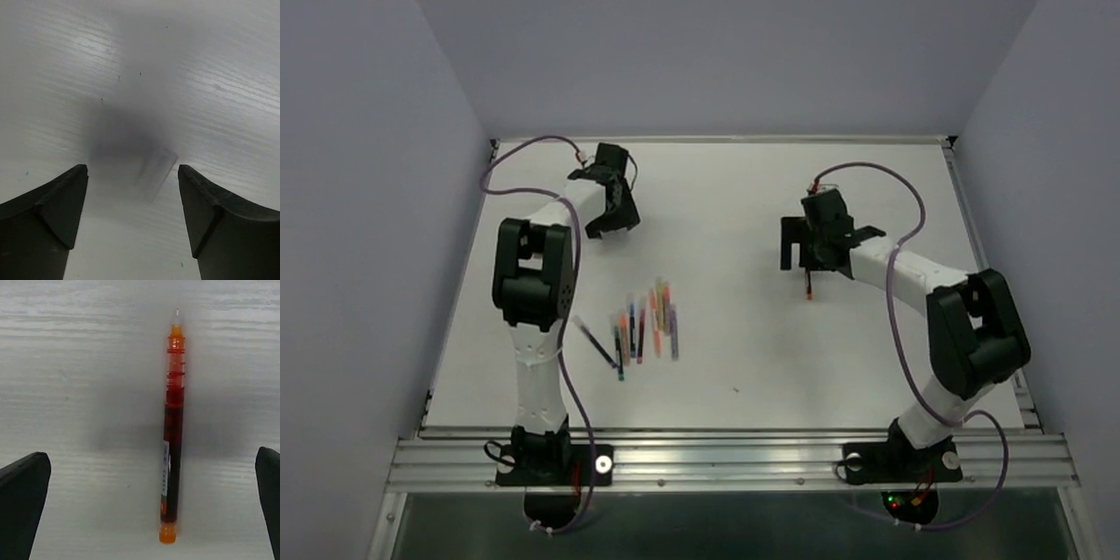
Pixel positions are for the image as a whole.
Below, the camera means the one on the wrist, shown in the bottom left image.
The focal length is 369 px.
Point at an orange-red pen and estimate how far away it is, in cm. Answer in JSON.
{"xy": [172, 436], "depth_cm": 19.0}
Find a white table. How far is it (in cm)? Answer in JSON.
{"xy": [4, 326], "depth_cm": 18.6}
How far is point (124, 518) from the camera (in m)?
0.206
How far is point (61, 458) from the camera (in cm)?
20.0
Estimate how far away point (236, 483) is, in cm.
20.0
